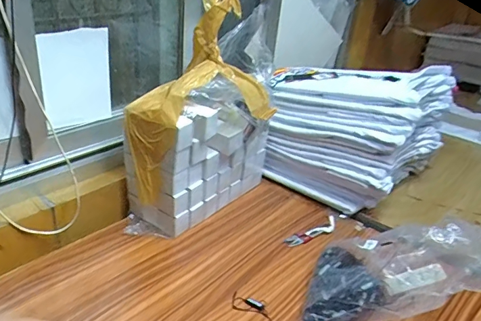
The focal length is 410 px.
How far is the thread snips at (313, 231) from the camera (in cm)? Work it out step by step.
Edge pixels: (287, 246), (335, 220)
True size ~ 10.1 cm
Size in the image = sqrt((335 - 287)**2 + (246 - 220)**2) = 55 px
Distance = focal length * true size / size in the image = 410 * 10.1 / 55 = 75.3 cm
